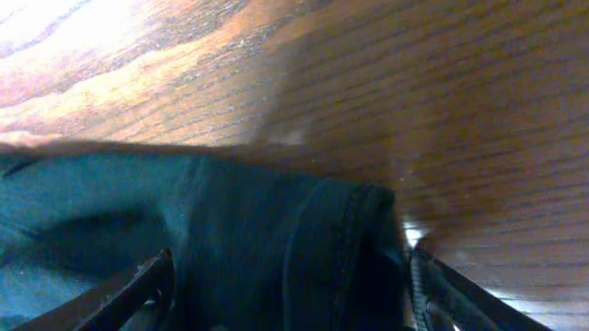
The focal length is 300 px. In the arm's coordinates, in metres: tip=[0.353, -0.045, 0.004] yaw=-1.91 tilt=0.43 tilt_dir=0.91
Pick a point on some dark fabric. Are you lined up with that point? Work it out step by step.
Dark fabric: pixel (260, 228)
Where the gripper would land: (302, 257)
Error right in the image ≈ -0.018 m
Error up in the image ≈ 0.006 m
Image right, in the arm's axes = (cos(yaw), sin(yaw)) = (cos(-1.91), sin(-1.91)) = (-0.333, -0.943)
Image up, in the arm's axes = (-sin(yaw), cos(yaw)) = (0.943, -0.333)
Move = error right × image right + error up × image up = -0.018 × (-0.333, -0.943) + 0.006 × (0.943, -0.333) = (0.012, 0.015) m
Goal = tip + move = (0.353, -0.045) + (0.012, 0.015) = (0.365, -0.030) m
Distance to move = √(0.012² + 0.015²) = 0.019 m
Lined up (within 0.02 m)? 0.019 < 0.02, so yes
